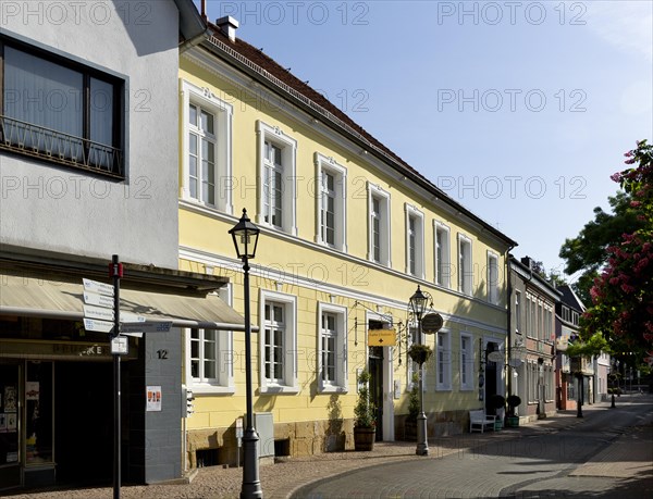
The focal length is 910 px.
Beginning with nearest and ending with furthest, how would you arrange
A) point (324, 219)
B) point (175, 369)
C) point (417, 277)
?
1. point (175, 369)
2. point (324, 219)
3. point (417, 277)

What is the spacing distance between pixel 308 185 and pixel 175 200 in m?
6.03

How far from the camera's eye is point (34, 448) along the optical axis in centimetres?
1288

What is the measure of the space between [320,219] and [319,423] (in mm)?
4535

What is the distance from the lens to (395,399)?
952 inches

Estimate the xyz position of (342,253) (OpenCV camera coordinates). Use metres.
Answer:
(0.37, 0.10, 21.47)

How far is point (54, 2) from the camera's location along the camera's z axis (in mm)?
12562

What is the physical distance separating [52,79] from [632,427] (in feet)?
97.6

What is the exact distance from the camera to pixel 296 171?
63.8ft

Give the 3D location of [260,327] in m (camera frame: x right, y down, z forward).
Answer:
(-1.26, 1.50, 17.48)

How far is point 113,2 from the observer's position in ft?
44.4

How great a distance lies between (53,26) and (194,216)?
14.0 ft

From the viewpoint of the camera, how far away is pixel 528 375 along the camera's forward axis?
138 feet

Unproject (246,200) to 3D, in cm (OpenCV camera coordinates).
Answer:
(-152, -93, 1742)

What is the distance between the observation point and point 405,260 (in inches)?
1013

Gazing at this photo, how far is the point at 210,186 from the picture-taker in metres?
16.8

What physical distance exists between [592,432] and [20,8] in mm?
25945

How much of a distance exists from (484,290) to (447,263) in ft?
17.1

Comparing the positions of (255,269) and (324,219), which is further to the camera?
(324,219)

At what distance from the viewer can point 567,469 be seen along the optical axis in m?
17.7

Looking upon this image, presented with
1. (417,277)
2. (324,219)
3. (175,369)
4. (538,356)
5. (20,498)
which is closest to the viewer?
(20,498)

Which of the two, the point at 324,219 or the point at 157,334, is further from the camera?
the point at 324,219

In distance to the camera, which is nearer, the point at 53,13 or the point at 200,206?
the point at 53,13
